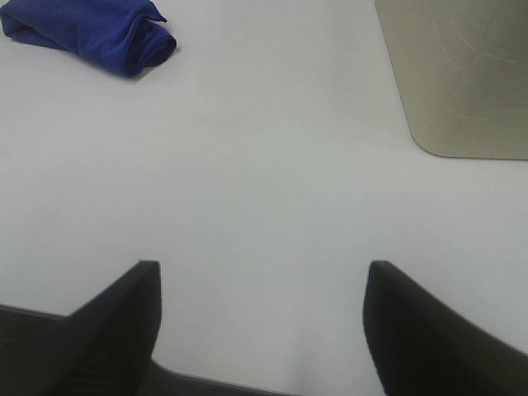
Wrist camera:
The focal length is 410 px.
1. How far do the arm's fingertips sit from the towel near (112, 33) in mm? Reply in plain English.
The distance separating the towel from the fingertips is 435 millimetres.
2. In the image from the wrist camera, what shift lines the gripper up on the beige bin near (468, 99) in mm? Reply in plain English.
To aim the arm at the beige bin, jog it 167 millimetres right and 17 millimetres up.
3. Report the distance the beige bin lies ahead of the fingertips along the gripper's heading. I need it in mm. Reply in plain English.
Along the tool axis, the beige bin sits beyond the tool tip by 229 millimetres.
